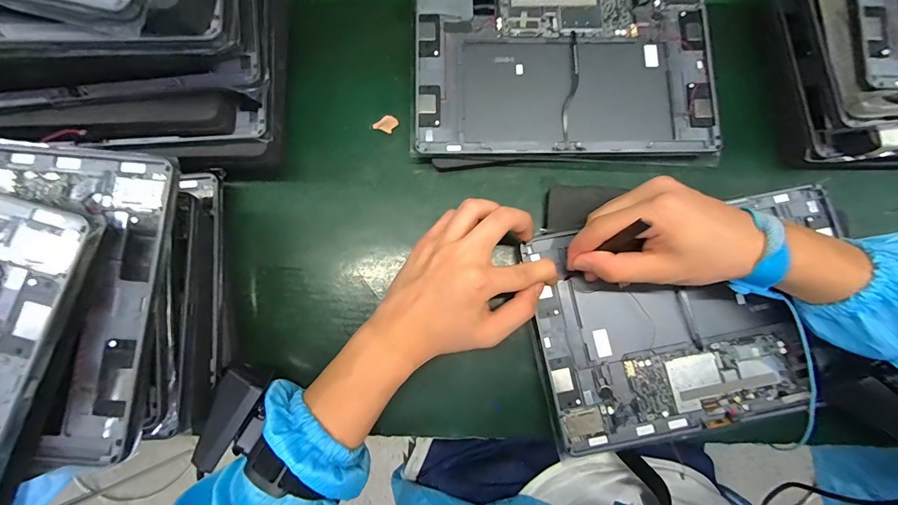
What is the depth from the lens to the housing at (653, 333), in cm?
29.5
